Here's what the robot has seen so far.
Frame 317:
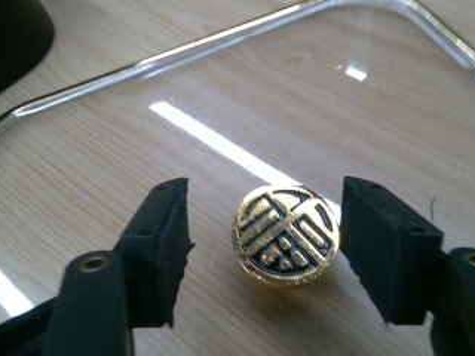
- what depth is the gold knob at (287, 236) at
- Approximately 0.087 m
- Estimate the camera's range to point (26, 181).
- Approximately 0.152 m
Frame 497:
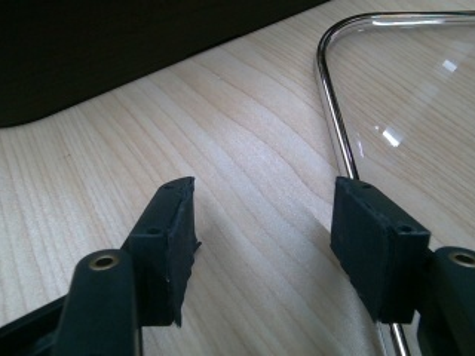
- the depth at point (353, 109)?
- Approximately 0.140 m
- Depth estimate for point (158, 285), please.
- Approximately 0.065 m
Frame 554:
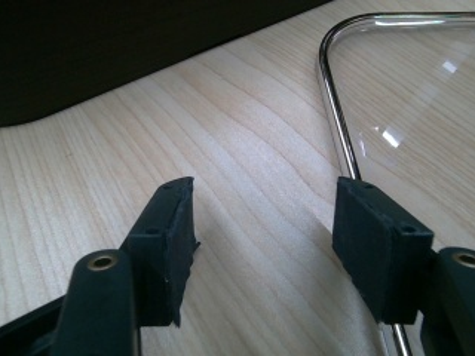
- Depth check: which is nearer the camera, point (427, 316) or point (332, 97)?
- Point (427, 316)
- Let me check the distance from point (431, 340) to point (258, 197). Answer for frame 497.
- Approximately 0.067 m
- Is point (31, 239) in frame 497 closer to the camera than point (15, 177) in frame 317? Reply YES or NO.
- YES
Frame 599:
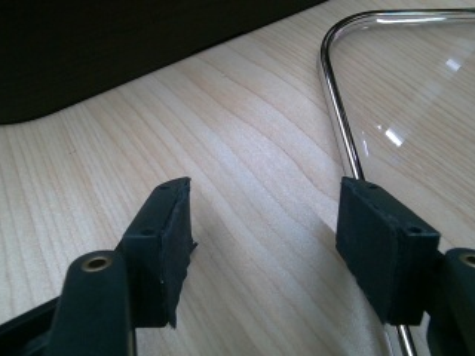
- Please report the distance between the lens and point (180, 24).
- Approximately 0.140 m
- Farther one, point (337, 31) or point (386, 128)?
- Point (337, 31)
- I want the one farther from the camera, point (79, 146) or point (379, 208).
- Point (79, 146)
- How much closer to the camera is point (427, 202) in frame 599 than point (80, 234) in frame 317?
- 0.021 m
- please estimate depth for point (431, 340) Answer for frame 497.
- Approximately 0.063 m
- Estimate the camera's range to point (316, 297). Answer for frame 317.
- Approximately 0.115 m
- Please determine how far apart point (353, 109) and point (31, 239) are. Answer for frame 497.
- Approximately 0.134 m
